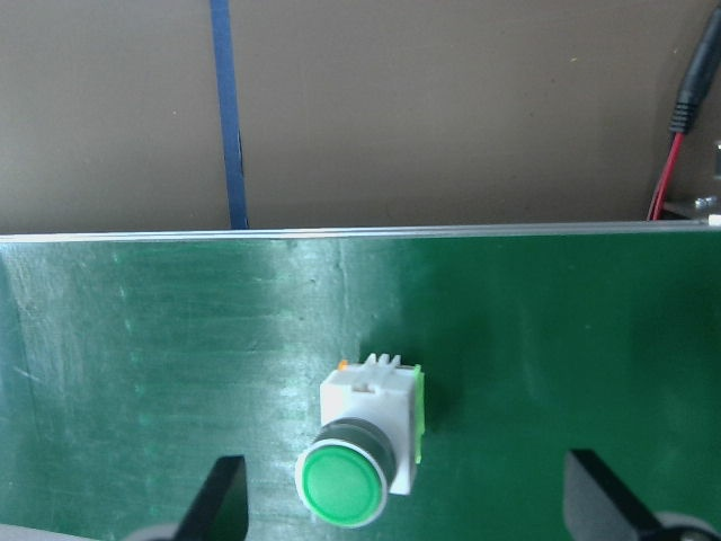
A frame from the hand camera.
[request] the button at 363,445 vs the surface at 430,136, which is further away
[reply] surface at 430,136
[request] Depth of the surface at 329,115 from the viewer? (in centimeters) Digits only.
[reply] 25.9
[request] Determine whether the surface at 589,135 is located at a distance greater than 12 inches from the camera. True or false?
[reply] False.
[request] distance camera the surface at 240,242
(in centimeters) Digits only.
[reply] 21.0
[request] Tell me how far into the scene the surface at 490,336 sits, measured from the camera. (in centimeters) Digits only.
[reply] 19.1
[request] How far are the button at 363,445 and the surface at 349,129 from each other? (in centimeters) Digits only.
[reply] 15.6
